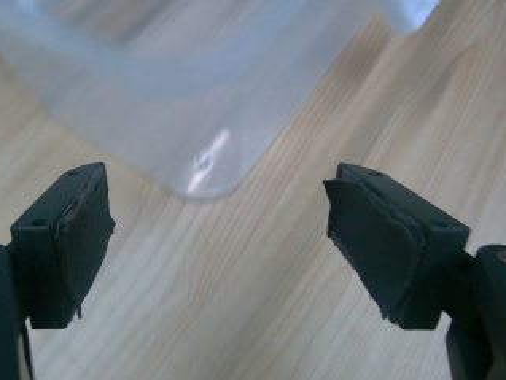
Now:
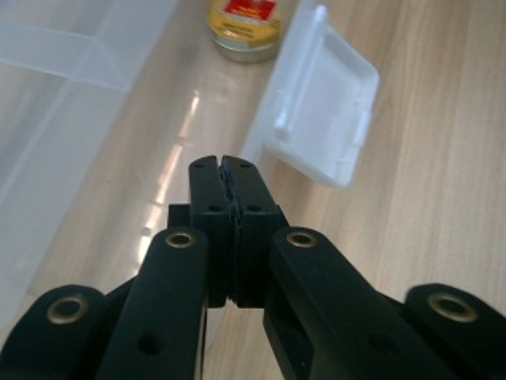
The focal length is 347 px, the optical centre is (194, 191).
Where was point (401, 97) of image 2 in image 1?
[486, 47]
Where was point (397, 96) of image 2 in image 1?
[481, 46]
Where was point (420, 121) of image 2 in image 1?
[502, 67]
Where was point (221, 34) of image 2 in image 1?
out of view
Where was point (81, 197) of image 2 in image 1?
[150, 61]
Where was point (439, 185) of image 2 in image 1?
out of view
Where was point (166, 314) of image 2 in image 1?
on the gripper
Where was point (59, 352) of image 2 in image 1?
on the gripper
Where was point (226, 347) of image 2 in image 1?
[258, 202]
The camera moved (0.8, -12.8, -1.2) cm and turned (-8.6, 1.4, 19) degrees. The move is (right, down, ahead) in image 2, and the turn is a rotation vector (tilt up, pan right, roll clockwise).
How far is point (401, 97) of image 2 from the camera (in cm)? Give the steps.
Match in image 1: (486, 47)
Lens distortion: small
With the camera's turn undone = (486, 47) rotated by (8.6, -1.4, -19) degrees = (424, -111)
Shift in y = -111 − 97 = -208 px
Pixels from centre = -111 − 191 = -302 px
Depth = (focal length × move down − pixels from centre × move ahead) / shift = (347 × (-12.8) − (-302) × (-1.2)) / (-208) = (-4441.6 − 362.4) / (-208) = -4804 / (-208) = 23.1 cm
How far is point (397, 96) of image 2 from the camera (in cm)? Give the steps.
Match in image 1: (481, 46)
Lens distortion: small
With the camera's turn undone = (481, 46) rotated by (8.6, -1.4, -19) degrees = (419, -110)
Shift in y = -110 − 96 = -206 px
Pixels from centre = -110 − 191 = -301 px
Depth = (focal length × move down − pixels from centre × move ahead) / shift = (347 × (-12.8) − (-301) × (-1.2)) / (-206) = (-4441.6 − 361.2) / (-206) = -4802.8 / (-206) = 23.3 cm
